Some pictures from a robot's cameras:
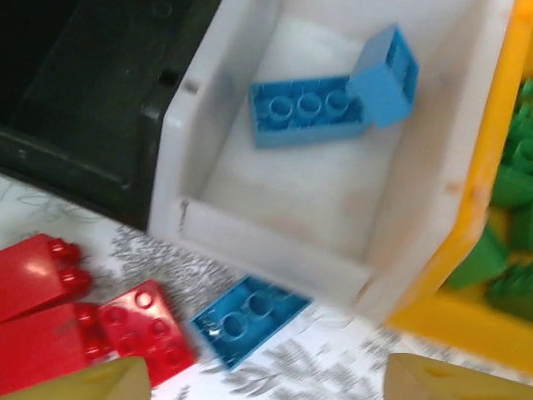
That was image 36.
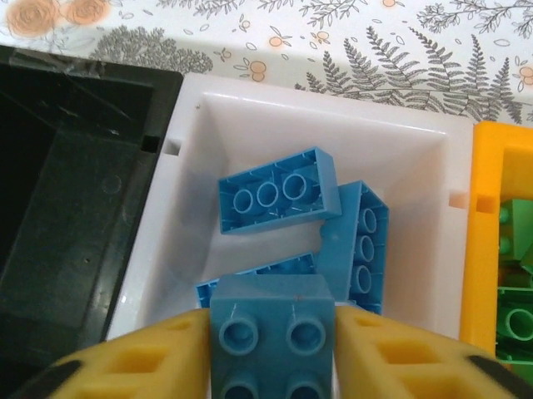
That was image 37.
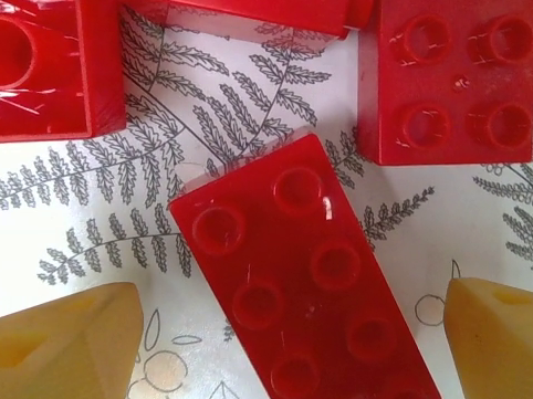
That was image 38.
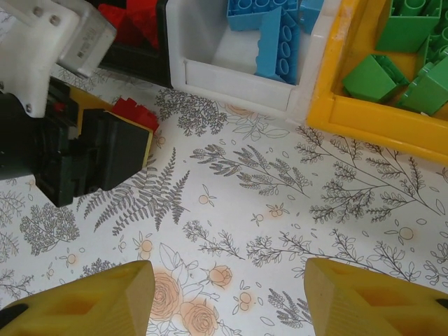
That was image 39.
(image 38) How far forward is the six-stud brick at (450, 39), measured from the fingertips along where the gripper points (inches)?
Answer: 0.4 inches
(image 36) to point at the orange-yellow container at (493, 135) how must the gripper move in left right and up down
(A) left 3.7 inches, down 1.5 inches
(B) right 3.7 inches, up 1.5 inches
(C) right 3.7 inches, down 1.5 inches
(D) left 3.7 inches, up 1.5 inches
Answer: B
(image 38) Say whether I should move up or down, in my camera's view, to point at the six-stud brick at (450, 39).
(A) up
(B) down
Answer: A
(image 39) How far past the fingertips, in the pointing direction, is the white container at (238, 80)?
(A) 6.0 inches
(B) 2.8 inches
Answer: A
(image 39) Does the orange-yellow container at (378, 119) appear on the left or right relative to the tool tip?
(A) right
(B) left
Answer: A
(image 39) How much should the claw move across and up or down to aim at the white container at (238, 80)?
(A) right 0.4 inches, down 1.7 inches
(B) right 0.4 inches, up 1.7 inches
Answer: B
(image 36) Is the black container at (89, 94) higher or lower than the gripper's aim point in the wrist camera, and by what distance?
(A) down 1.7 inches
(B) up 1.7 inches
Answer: B
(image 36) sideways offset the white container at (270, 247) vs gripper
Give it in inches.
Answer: Right 0.1 inches
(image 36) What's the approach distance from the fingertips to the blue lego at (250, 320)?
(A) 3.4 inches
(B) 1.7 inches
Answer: A
